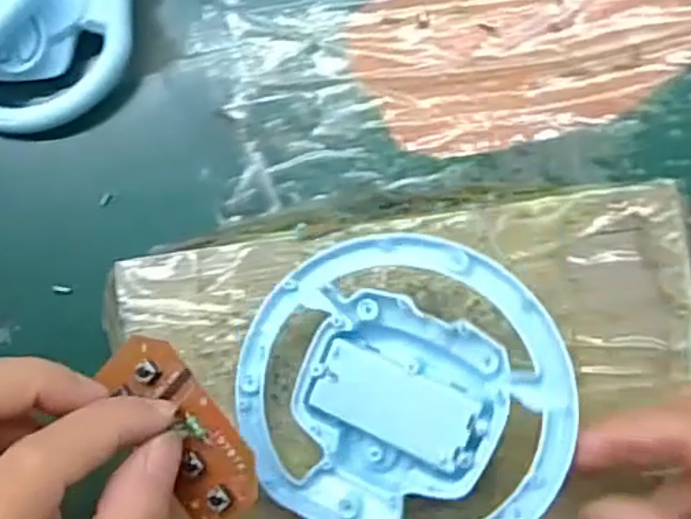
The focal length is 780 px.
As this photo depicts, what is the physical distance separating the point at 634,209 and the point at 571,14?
85 millimetres

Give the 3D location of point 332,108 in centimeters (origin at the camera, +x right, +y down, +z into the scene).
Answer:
(-0.6, -5.9, 31.3)

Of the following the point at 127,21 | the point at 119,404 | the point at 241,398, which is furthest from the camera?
the point at 127,21

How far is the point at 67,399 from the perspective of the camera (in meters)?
0.208

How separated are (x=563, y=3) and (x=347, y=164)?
104mm

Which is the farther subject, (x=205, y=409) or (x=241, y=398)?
(x=241, y=398)

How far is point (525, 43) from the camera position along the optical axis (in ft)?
1.057

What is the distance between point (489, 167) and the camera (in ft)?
1.030

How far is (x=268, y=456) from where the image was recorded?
10.29 inches

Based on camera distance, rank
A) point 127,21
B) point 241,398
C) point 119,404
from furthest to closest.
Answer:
point 127,21 → point 241,398 → point 119,404

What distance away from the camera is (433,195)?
0.293 meters

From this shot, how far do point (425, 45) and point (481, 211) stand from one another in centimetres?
7.6

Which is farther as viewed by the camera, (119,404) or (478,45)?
(478,45)

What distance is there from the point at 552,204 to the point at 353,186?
0.073 meters

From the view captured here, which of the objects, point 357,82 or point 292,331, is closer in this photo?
point 292,331

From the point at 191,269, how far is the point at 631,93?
0.182m

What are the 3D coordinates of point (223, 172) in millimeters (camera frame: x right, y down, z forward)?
(-49, -34, 308)

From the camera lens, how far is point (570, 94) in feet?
1.052

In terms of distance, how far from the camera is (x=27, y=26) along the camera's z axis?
29.5 centimetres

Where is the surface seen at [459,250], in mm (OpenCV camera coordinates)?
(34, -2, 248)

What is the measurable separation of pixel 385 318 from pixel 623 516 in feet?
0.299

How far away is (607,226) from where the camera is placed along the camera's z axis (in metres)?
0.291

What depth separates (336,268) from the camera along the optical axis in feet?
0.853
